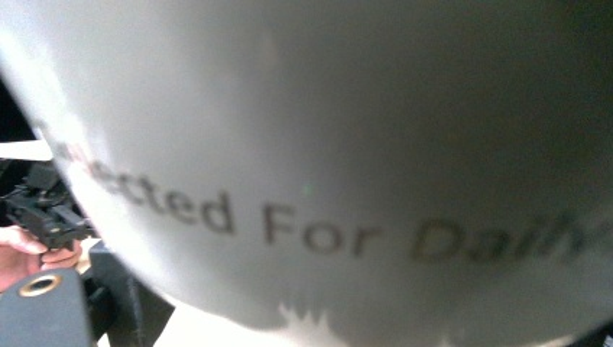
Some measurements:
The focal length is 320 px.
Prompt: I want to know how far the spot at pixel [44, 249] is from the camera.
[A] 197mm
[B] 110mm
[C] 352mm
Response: [C] 352mm

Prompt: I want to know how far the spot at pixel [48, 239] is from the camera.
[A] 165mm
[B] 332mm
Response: [B] 332mm

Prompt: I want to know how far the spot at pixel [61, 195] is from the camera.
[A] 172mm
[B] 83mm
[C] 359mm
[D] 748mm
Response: [C] 359mm

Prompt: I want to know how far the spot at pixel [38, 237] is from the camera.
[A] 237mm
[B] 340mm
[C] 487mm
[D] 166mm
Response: [B] 340mm

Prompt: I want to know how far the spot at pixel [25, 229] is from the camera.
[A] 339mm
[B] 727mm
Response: [A] 339mm

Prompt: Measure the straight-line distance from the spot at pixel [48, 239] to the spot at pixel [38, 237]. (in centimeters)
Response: 1.9cm

